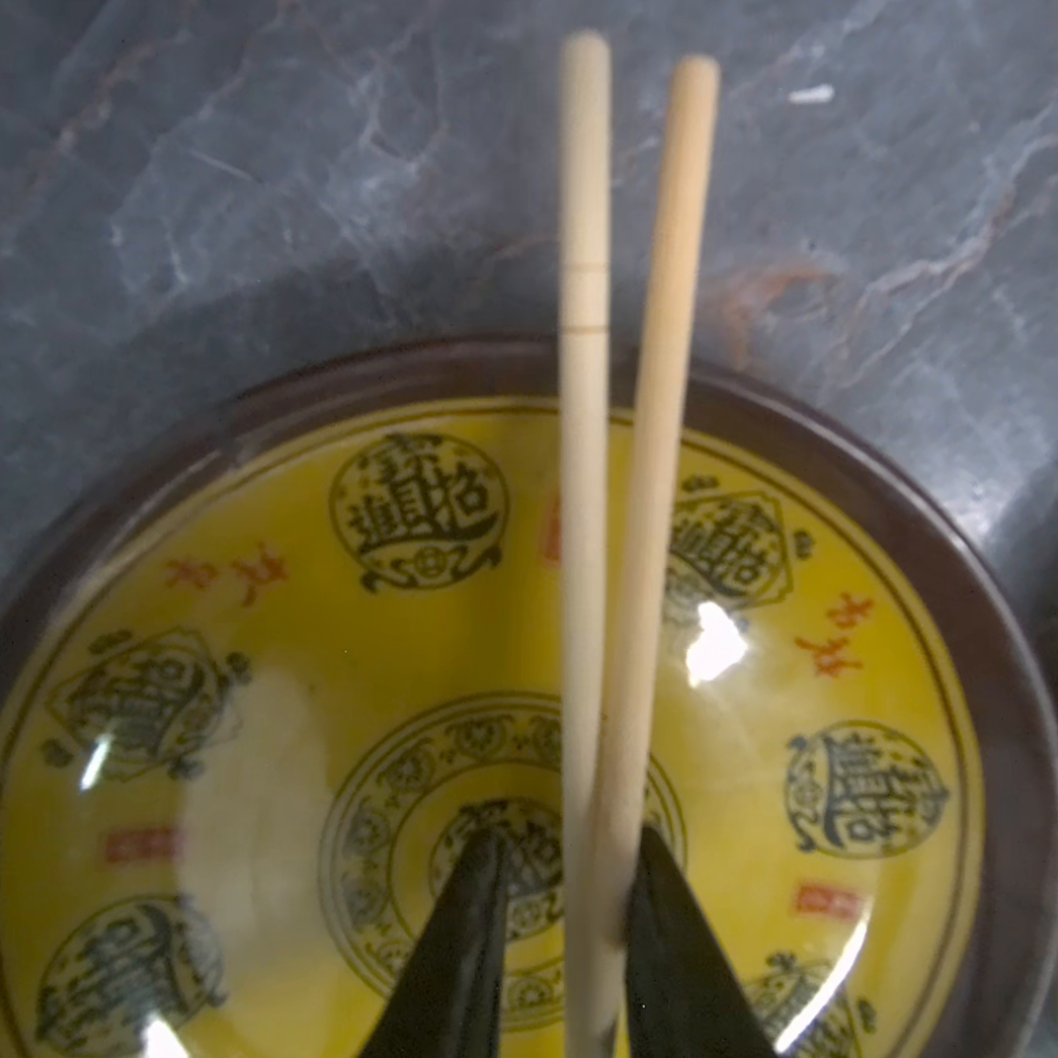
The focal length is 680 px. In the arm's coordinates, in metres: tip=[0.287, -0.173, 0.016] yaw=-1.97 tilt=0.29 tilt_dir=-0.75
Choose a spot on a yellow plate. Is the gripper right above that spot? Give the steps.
Yellow plate: pixel (1006, 643)
Where the gripper would land: (562, 855)
Offset right in the image ≈ 0.056 m
Offset up in the image ≈ 0.031 m
Image right, in the arm's axes = (cos(yaw), sin(yaw)) = (cos(-1.97), sin(-1.97)) = (-0.389, -0.921)
Image up, in the arm's axes = (-sin(yaw), cos(yaw)) = (0.921, -0.389)
Move = offset right × image right + offset up × image up = 0.056 × (-0.389, -0.921) + 0.031 × (0.921, -0.389) = (0.007, -0.064) m
New position = tip + move = (0.287, -0.173) + (0.007, -0.064) = (0.294, -0.237) m
Distance to move = √(0.007² + (-0.064)²) = 0.064 m
Lined up (within 0.02 m)? 0.064 ≥ 0.02, so no
